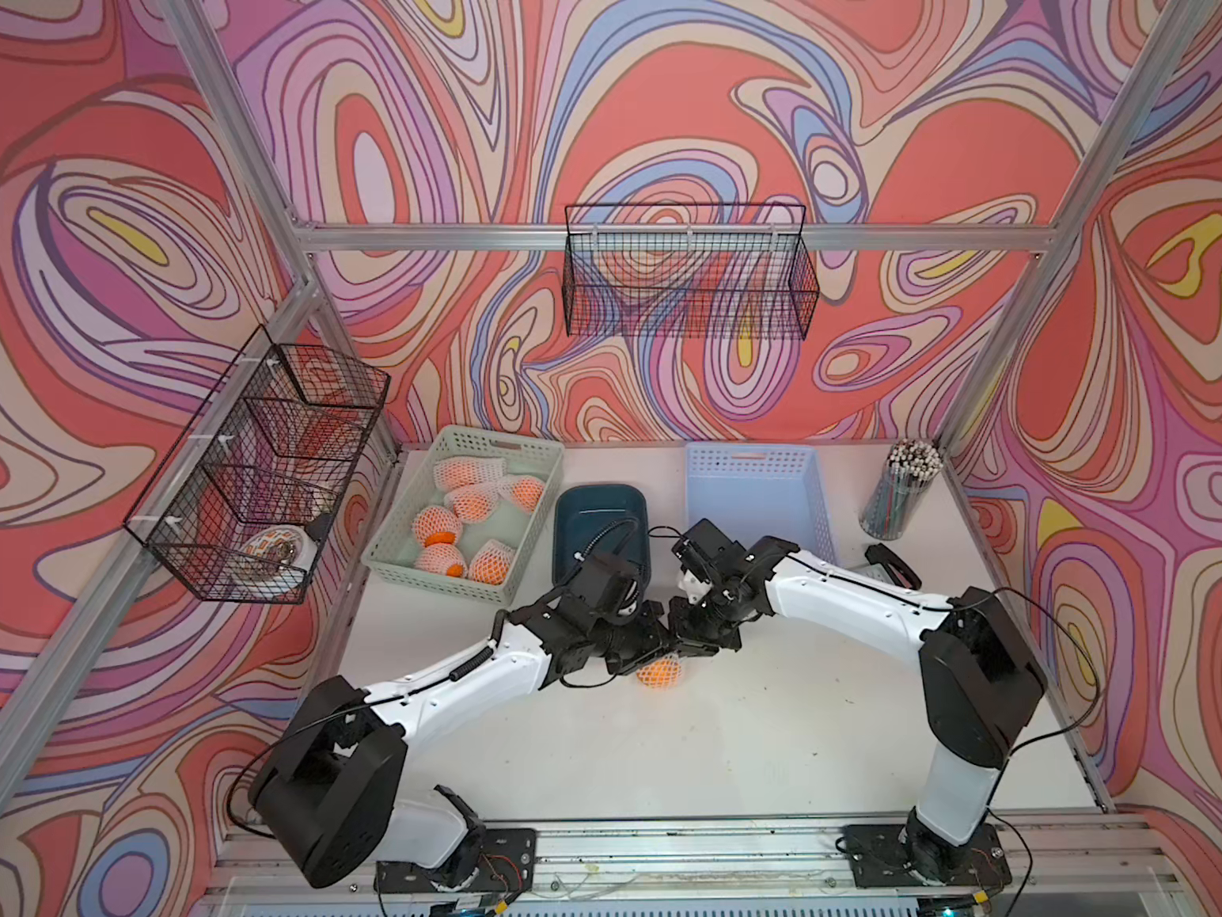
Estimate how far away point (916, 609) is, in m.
0.515
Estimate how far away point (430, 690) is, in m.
0.486
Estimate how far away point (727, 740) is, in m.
0.857
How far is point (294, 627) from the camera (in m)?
0.901
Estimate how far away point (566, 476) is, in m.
1.179
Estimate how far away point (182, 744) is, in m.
0.703
